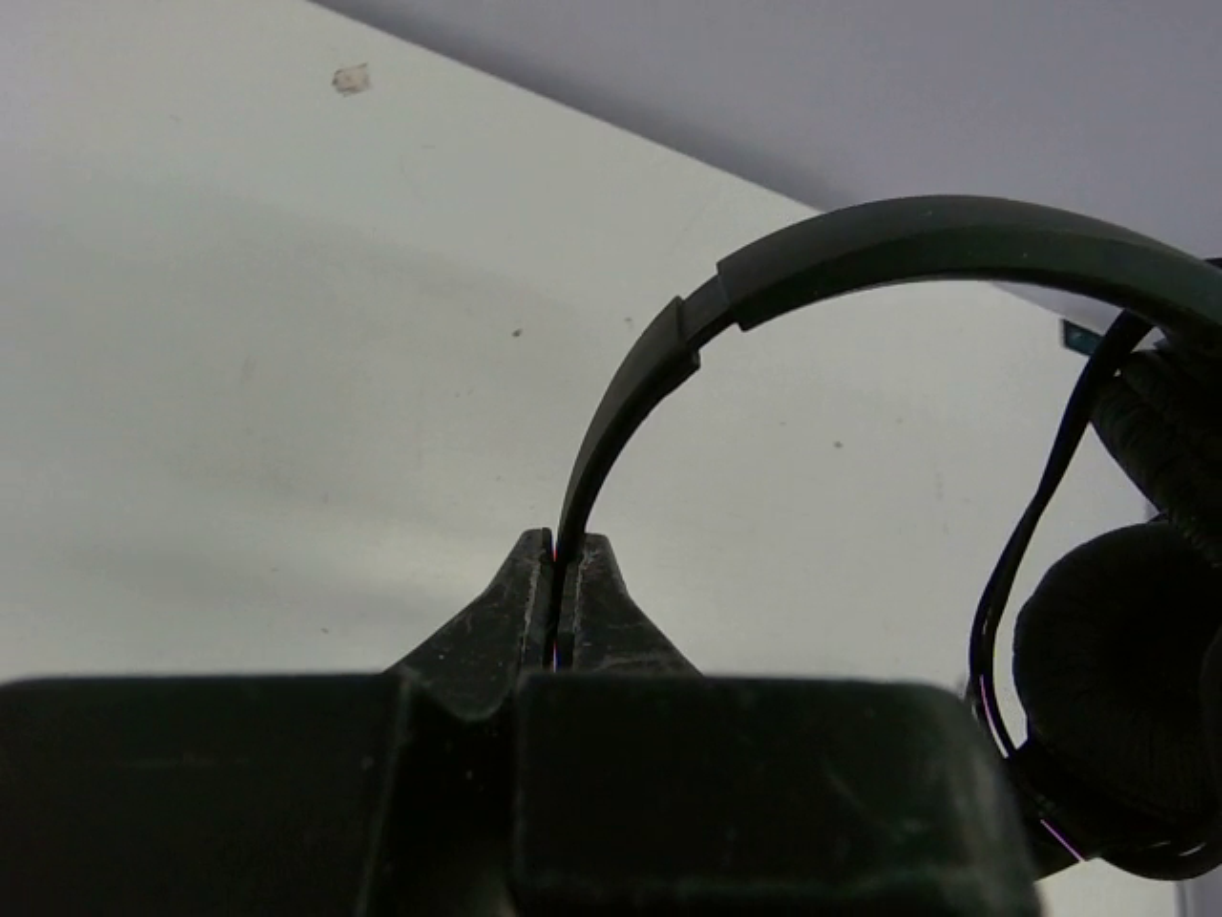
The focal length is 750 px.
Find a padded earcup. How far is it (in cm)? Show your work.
Pixel: (1114, 635)
Edges: (1112, 797), (1121, 530)
Size in pixels = √((1121 − 1112)² + (797 − 530)²) = 267 px
Actual size ≈ 5.8 cm
Depth = focal length × actual size / size in pixels = 750 × 5.8 / 267 = 16.3 cm
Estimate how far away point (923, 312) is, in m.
0.705
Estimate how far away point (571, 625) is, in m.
0.098
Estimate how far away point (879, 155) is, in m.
0.620
